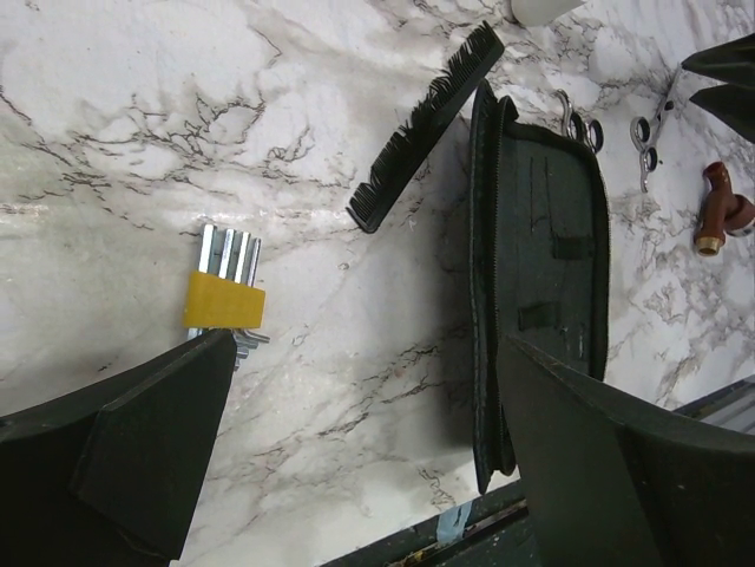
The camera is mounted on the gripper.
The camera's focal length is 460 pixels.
The breadth of the long black comb at (409, 144) is about 2 centimeters.
Along the camera's viewing axis, the long black comb at (409, 144) is 26 centimeters out.
Measured from the camera, the black zip pouch at (538, 203) is 32 centimeters away.
